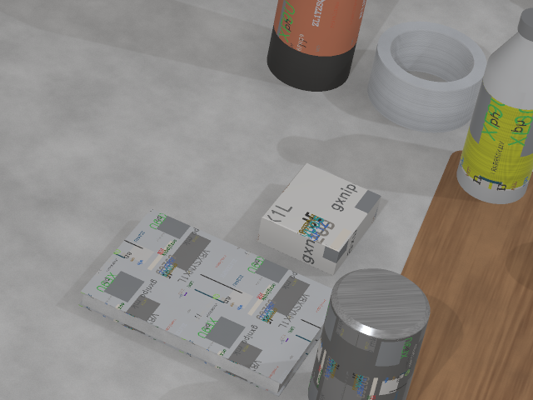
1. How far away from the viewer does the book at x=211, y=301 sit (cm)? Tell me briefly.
The book at x=211, y=301 appears at a camera distance of 177 centimeters.
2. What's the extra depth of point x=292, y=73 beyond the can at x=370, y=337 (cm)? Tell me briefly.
Point x=292, y=73 sits deeper in the scene than the can at x=370, y=337, by 37 centimeters.
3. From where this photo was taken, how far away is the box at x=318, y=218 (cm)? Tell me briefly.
The box at x=318, y=218 sits 185 centimeters from the camera.
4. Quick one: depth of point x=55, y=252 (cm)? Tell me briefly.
In camera coordinates, point x=55, y=252 has a depth of 181 centimeters.
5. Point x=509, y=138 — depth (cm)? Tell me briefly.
Along the camera's viewing axis, point x=509, y=138 is 190 centimeters out.
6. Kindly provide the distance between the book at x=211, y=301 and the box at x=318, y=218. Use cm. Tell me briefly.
The book at x=211, y=301 and the box at x=318, y=218 are 13 centimeters apart.
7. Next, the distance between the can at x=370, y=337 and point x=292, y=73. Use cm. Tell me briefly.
The segment joining the can at x=370, y=337 and point x=292, y=73 has a length of 43 centimeters.
